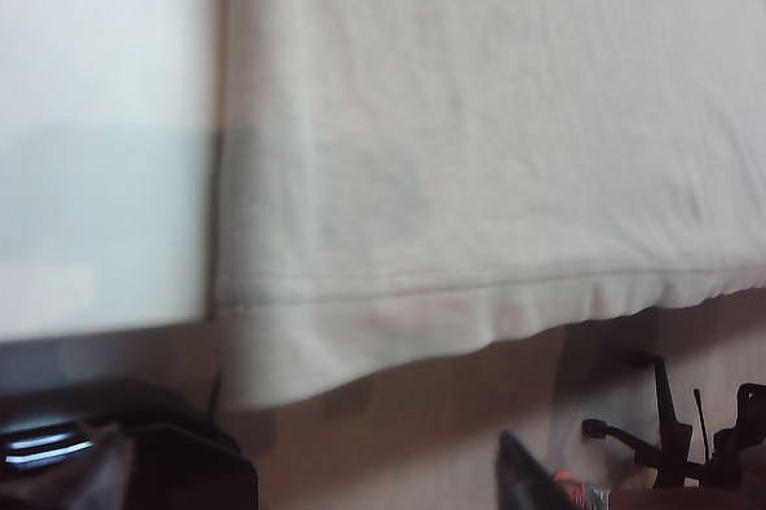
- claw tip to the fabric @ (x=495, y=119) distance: 5.2 inches
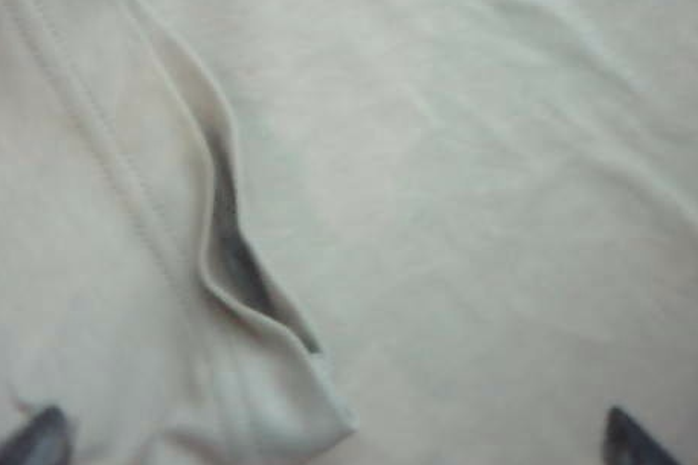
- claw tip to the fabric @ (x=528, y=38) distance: 6.6 inches
